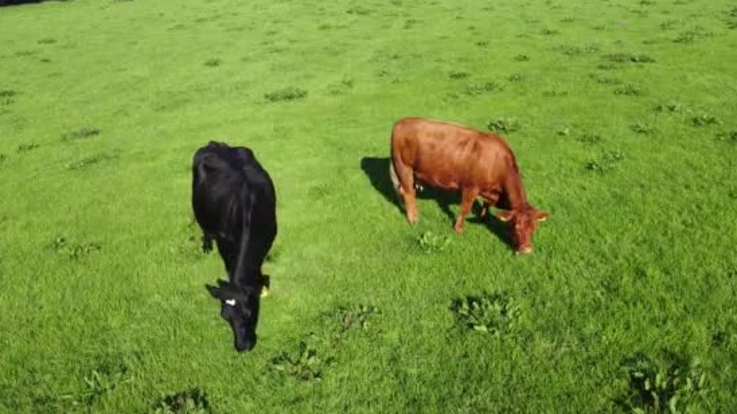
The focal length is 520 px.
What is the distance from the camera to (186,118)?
16762 millimetres

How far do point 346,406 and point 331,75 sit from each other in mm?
16493

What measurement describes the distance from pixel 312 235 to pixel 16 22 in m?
41.3

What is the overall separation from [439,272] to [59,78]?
2175 cm

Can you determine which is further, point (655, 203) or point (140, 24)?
point (140, 24)

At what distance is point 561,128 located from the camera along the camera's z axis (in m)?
13.5

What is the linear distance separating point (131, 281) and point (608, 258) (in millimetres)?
7603

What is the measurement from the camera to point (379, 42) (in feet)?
84.1

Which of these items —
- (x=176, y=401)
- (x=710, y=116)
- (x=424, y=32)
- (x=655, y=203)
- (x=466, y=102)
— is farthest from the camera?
(x=424, y=32)

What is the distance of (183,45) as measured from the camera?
91.6 feet

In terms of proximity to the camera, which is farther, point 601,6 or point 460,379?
point 601,6

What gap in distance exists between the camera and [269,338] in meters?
7.01

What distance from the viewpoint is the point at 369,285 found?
797cm

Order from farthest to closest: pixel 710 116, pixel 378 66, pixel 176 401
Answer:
pixel 378 66 → pixel 710 116 → pixel 176 401

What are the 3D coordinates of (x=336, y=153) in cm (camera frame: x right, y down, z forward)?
(-80, -134, 1315)

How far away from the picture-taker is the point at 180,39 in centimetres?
2933

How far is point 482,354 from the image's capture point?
644 cm

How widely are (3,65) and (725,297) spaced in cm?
3075

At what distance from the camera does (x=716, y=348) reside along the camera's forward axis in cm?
620

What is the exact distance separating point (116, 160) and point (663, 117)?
14356 millimetres

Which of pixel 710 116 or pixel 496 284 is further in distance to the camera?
pixel 710 116

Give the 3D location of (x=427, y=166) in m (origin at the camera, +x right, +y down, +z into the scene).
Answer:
(1.03, -0.72, 9.17)

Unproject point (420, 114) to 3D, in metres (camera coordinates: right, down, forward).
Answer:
(1.53, -2.72, 15.42)
